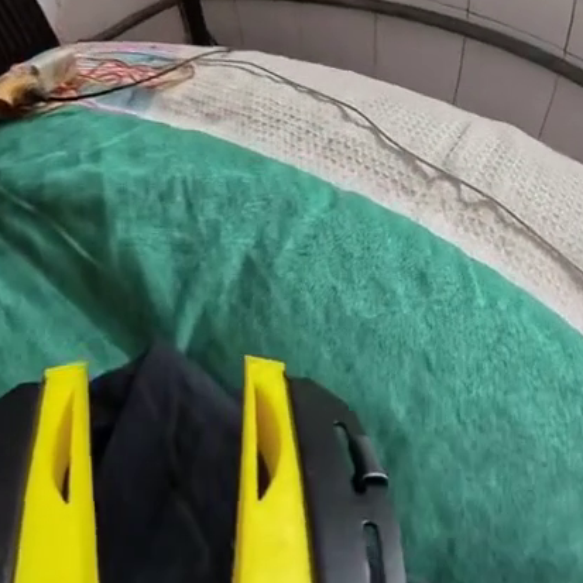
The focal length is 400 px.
(1) Which is nearer in depth, the surface at (38, 182) or the surface at (148, 322)?
Solution: The surface at (148, 322) is closer to the camera.
(2) Which is nearest the camera out of the surface at (393, 395) and the surface at (284, 205)?
Solution: The surface at (393, 395) is nearer.
(3) Quick one: depth of the surface at (116, 89)?
Solution: It's roughly 42.7 centimetres from the lens.
